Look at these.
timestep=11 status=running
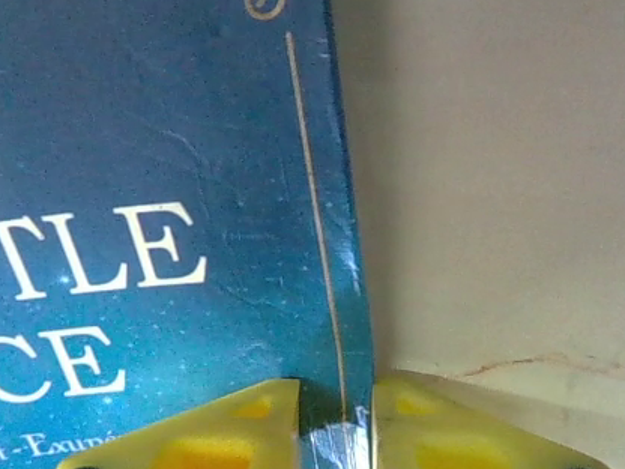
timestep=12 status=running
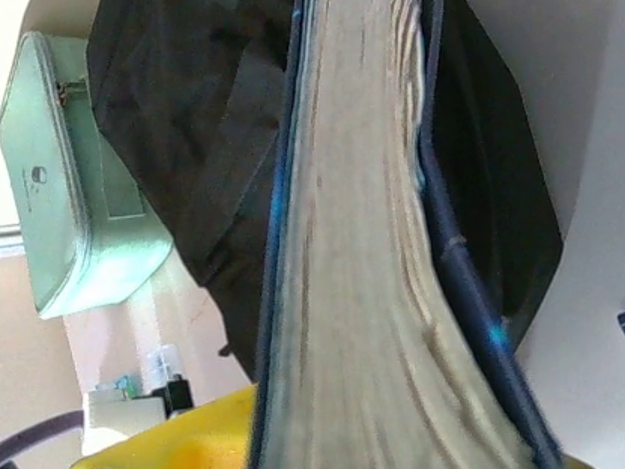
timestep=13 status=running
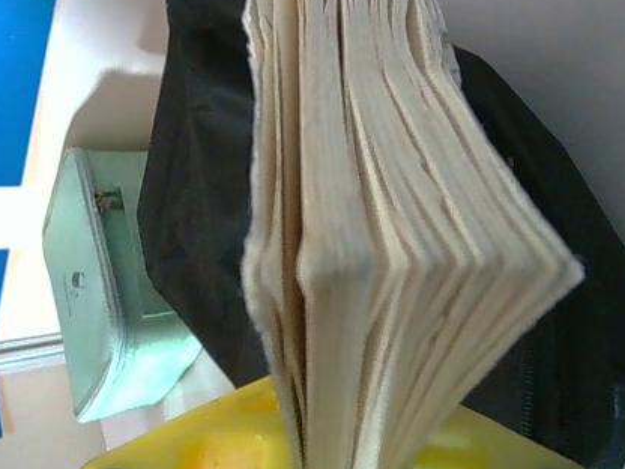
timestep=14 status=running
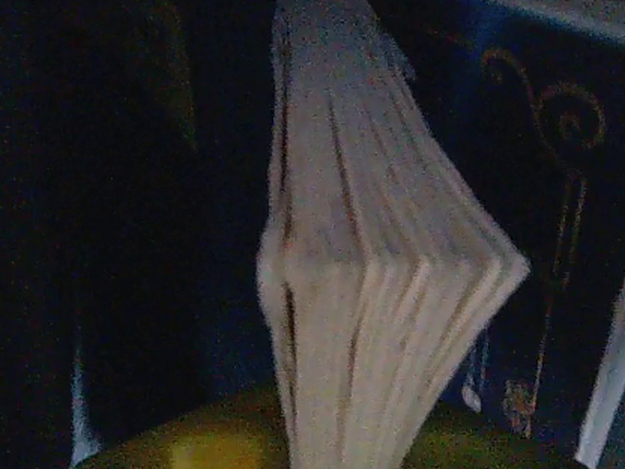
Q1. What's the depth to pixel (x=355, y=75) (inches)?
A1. Maybe 2.8 inches.

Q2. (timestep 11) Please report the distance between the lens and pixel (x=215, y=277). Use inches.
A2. 3.1 inches from the camera.

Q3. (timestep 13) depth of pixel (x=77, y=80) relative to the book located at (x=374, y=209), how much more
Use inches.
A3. It's 21.4 inches farther away.

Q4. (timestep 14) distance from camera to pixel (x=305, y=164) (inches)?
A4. It's roughly 2.4 inches from the lens.

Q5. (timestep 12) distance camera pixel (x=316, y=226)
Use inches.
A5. Close to 2.4 inches.

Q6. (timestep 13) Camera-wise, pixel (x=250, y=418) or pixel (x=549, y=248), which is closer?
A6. Pixel (x=549, y=248) is closer.

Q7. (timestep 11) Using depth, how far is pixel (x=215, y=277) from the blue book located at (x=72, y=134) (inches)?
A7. It comes to 1.0 inches.

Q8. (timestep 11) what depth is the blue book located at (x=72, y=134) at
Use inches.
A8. Looks like 2.8 inches.

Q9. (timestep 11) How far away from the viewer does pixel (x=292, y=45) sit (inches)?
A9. 2.6 inches, roughly.

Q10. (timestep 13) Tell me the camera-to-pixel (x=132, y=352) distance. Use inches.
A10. Estimated at 22.0 inches.

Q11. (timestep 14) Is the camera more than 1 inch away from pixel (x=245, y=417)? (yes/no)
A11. yes

